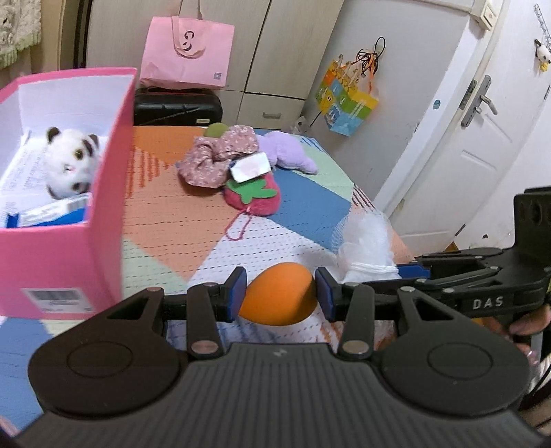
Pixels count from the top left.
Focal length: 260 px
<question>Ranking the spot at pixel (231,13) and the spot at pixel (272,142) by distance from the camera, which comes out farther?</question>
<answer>the spot at pixel (231,13)</answer>
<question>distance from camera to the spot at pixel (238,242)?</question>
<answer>about 26.3 cm</answer>
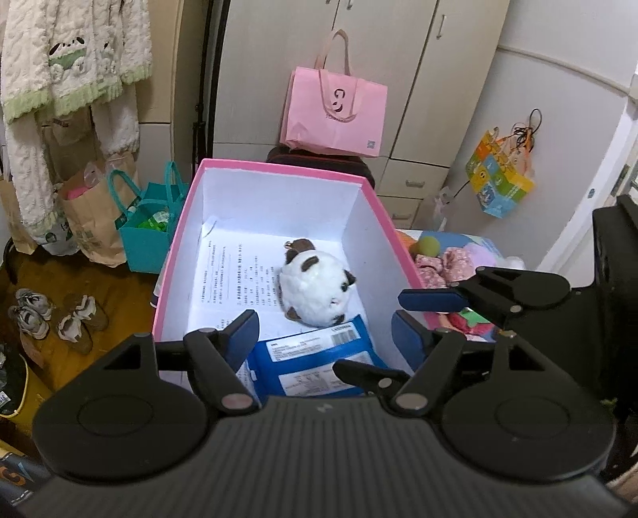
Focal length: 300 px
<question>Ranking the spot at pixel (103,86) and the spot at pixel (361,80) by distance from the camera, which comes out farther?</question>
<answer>the spot at pixel (361,80)</answer>
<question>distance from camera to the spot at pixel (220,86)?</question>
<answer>about 84.0 cm</answer>
